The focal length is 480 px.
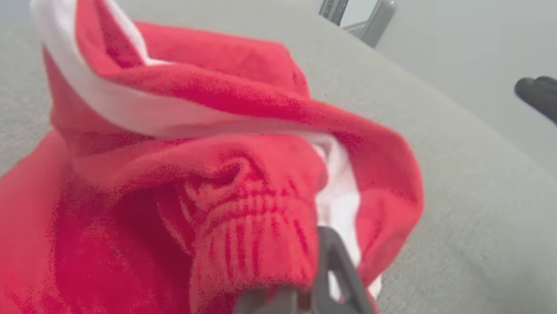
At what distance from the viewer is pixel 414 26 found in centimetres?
120.0

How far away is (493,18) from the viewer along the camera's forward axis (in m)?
1.09

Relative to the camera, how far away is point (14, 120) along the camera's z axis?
11.01 inches

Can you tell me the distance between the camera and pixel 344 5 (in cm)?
127.4

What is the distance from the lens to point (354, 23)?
136.2 centimetres

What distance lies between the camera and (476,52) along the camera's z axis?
1.14 meters

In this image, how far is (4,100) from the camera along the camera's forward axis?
0.29m

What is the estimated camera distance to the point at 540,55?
1055 mm
